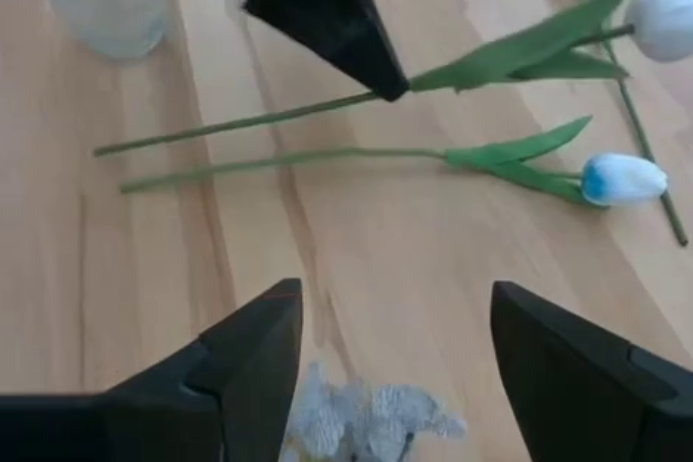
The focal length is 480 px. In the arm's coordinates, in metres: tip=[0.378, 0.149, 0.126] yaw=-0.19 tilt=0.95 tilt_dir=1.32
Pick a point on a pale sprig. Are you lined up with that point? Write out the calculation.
Pale sprig: at (361, 418)
Where the gripper would land if lowered straight down: (363, 396)
Offset right in the image ≈ -0.001 m
Offset up in the image ≈ -0.008 m
Image right, in the arm's axes = (cos(yaw), sin(yaw)) = (cos(-0.19), sin(-0.19)) = (0.982, -0.189)
Image up, in the arm's axes = (-sin(yaw), cos(yaw)) = (0.189, 0.982)
Move = offset right × image right + offset up × image up = -0.001 × (0.982, -0.189) + (-0.008) × (0.189, 0.982) = (-0.002, -0.008) m
Goal = tip + move = (0.378, 0.149) + (-0.002, -0.008) = (0.376, 0.141) m
Distance to move = √((-0.002)² + (-0.008)²) = 0.008 m
Lined up (within 0.02 m)? 0.008 < 0.02, so yes
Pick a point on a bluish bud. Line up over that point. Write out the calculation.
Bluish bud: at (620, 180)
Where the gripper would land if lowered straight down: (363, 396)
Offset right in the image ≈ 0.158 m
Offset up in the image ≈ 0.132 m
Image right, in the arm's axes = (cos(yaw), sin(yaw)) = (cos(-0.19), sin(-0.19)) = (0.982, -0.189)
Image up, in the arm's axes = (-sin(yaw), cos(yaw)) = (0.189, 0.982)
Move = offset right × image right + offset up × image up = 0.158 × (0.982, -0.189) + 0.132 × (0.189, 0.982) = (0.180, 0.100) m
Goal = tip + move = (0.378, 0.149) + (0.180, 0.100) = (0.558, 0.249) m
Distance to move = √(0.180² + 0.100²) = 0.206 m
Lined up already (within 0.02 m)? 0.206 ≥ 0.02, so no
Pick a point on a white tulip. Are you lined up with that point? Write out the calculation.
White tulip: at (686, 12)
Where the gripper would land if lowered straight down: (363, 396)
Offset right in the image ≈ 0.149 m
Offset up in the image ≈ 0.162 m
Image right, in the arm's axes = (cos(yaw), sin(yaw)) = (cos(-0.19), sin(-0.19)) = (0.982, -0.189)
Image up, in the arm's axes = (-sin(yaw), cos(yaw)) = (0.189, 0.982)
Move = offset right × image right + offset up × image up = 0.149 × (0.982, -0.189) + 0.162 × (0.189, 0.982) = (0.177, 0.131) m
Goal = tip + move = (0.378, 0.149) + (0.177, 0.131) = (0.555, 0.280) m
Distance to move = √(0.177² + 0.131²) = 0.220 m
Lined up (within 0.02 m)? 0.220 ≥ 0.02, so no
